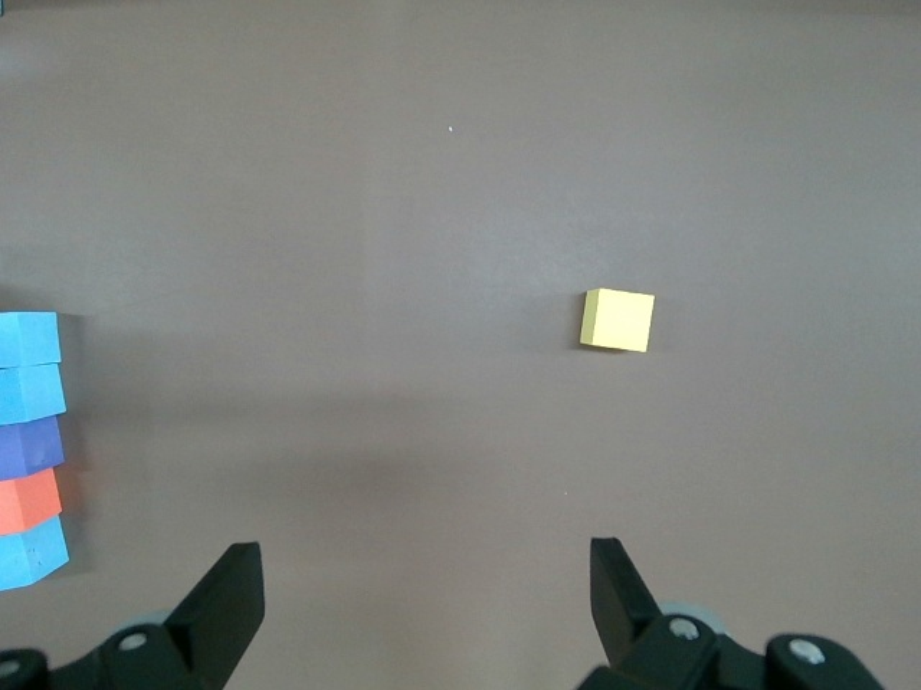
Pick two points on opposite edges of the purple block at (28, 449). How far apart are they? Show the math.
True size ≈ 5.9 cm
Edge pixels: (23, 423), (33, 474)
Size in pixels = √((33 - 23)² + (474 - 423)²) = 52 px
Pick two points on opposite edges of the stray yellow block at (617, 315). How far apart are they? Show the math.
True size ≈ 6.1 cm
Edge pixels: (613, 347), (621, 290)
Size in pixels = √((621 - 613)² + (347 - 290)²) = 58 px
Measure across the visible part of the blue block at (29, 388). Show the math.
True size ≈ 5.8 cm
Edge pixels: (27, 366), (33, 419)
Size in pixels = √((33 - 27)² + (419 - 366)²) = 53 px
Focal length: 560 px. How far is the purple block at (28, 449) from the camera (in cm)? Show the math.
Depth = focal length · true size / size in pixels = 560 · 5.9 / 52 = 63.5 cm
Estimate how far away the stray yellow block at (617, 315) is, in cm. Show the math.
Depth = focal length · true size / size in pixels = 560 · 6.1 / 58 = 58.9 cm
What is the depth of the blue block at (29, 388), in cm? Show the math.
Depth = focal length · true size / size in pixels = 560 · 5.8 / 53 = 61.3 cm
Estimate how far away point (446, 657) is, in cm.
68.4
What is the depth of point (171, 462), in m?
0.661
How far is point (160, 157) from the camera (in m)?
0.634
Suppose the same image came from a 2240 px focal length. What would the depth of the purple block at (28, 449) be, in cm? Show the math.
Depth = focal length · true size / size in pixels = 2240 · 5.9 / 52 = 254.2 cm
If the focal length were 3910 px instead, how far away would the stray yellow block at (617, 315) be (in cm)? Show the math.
Depth = focal length · true size / size in pixels = 3910 · 6.1 / 58 = 411.2 cm
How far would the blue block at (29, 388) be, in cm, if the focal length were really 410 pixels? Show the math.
Depth = focal length · true size / size in pixels = 410 · 5.8 / 53 = 44.9 cm
